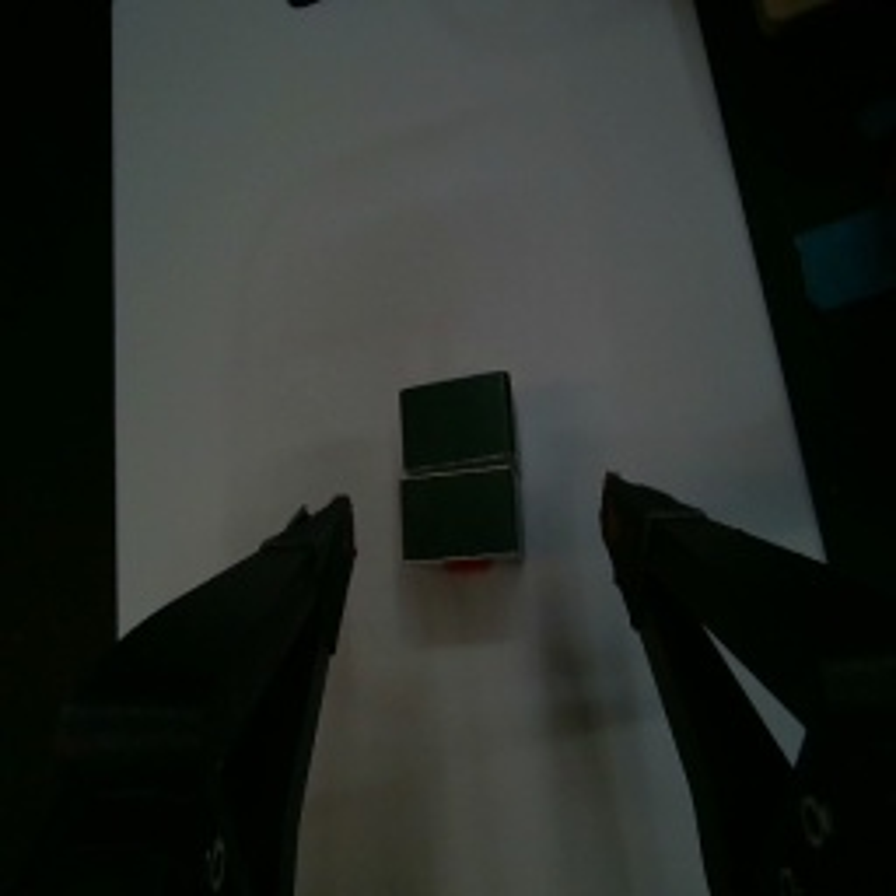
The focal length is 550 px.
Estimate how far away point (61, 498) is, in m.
0.230
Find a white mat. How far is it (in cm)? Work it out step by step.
Position in the image: (418, 246)
Endpoints: (117, 448), (796, 448)
Apparent size = 796 − 117 = 679 px
Real size ≈ 25.9 cm
Distance = focal length × real size ÷ apparent size = 550 × 25.9 ÷ 679 = 21.0 cm
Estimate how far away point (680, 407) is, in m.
0.191
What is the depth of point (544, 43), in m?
0.228
